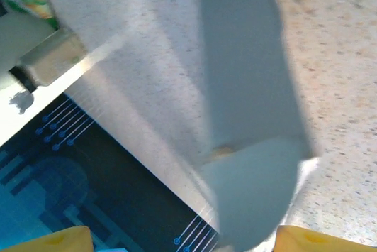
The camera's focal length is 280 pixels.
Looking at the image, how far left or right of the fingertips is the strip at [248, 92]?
Right 56 millimeters
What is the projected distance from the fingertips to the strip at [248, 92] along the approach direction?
156 millimeters
